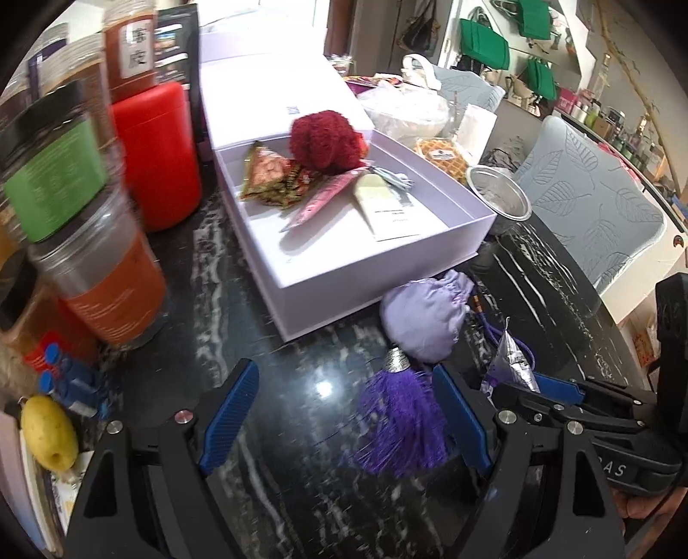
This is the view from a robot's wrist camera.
| the spot at pixel (308, 394) observed depth | 16.3 cm |
| depth order the spot at pixel (164, 416) vs the spot at pixel (374, 157) - farther | The spot at pixel (374, 157) |
| depth to the spot at pixel (463, 478) | 13.2 cm |
| sensor-to-spot at pixel (379, 364) distance | 18.1 cm |
| measured depth of the spot at pixel (132, 211) | 13.2 cm |
